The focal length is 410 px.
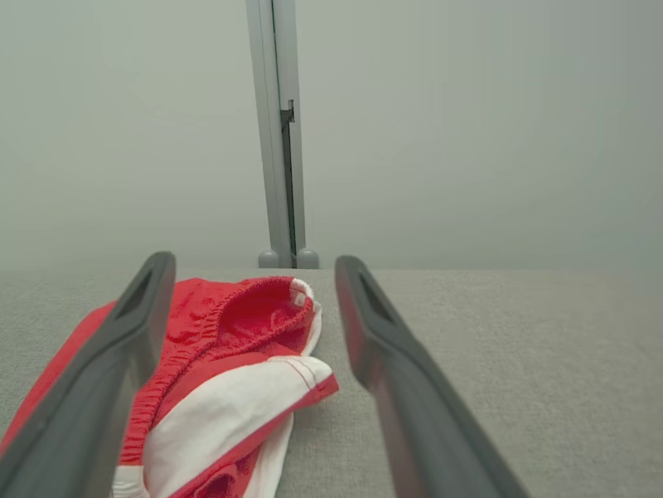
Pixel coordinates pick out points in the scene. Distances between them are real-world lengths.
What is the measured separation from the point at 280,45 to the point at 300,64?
0.04 m

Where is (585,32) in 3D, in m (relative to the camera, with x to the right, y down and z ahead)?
(0.328, -0.282, 0.573)

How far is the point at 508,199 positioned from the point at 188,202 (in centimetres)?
52.2

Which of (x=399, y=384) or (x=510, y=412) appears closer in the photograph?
(x=399, y=384)

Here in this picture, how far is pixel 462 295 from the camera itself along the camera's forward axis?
384mm

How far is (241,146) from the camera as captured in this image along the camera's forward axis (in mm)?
646

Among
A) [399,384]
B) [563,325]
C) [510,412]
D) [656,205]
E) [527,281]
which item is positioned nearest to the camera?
[399,384]

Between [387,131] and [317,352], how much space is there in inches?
17.05

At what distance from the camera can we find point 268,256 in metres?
0.72

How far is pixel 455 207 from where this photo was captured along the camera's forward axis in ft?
2.25

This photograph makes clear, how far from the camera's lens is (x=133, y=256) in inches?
29.30

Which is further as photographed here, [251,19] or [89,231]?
[89,231]

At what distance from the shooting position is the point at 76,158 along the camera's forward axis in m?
0.66

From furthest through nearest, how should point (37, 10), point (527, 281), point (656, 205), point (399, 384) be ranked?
point (656, 205) > point (37, 10) > point (527, 281) > point (399, 384)

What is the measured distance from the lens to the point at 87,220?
0.71 m

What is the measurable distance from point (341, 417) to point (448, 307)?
0.15 meters

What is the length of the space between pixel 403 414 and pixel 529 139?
2.145 ft

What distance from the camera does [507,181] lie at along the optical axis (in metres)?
0.67

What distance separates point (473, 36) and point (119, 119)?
0.55m

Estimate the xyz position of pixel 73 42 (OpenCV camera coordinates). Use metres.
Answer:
(-0.408, -0.331, 0.578)

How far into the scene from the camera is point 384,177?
66.9cm

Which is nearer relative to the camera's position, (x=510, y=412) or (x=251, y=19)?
(x=510, y=412)

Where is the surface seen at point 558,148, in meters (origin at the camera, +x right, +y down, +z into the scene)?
(0.324, -0.147, 0.641)
